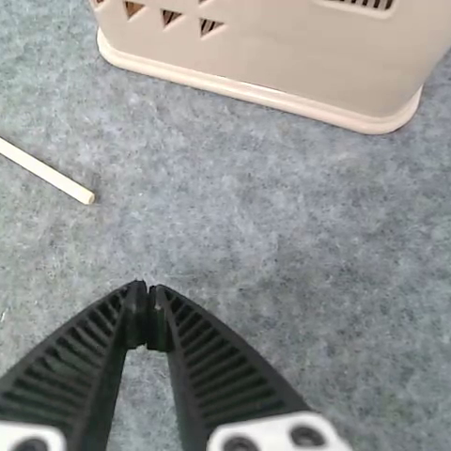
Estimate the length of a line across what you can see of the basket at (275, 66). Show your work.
True size ≈ 12.8 cm
Opposite edges: (117, 67), (434, 67)
Apparent size = 434 − 117 = 317 px
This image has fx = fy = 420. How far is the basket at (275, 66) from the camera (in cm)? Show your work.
Distance from the camera = focal length × true size ÷ apparent size = 420 × 12.8 ÷ 317 = 17.0 cm
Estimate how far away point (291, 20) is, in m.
0.142
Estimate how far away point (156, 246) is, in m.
0.168
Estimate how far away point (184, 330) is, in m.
0.106
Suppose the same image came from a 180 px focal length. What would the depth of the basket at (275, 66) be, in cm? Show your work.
Distance from the camera = focal length × true size ÷ apparent size = 180 × 12.8 ÷ 317 = 7.3 cm
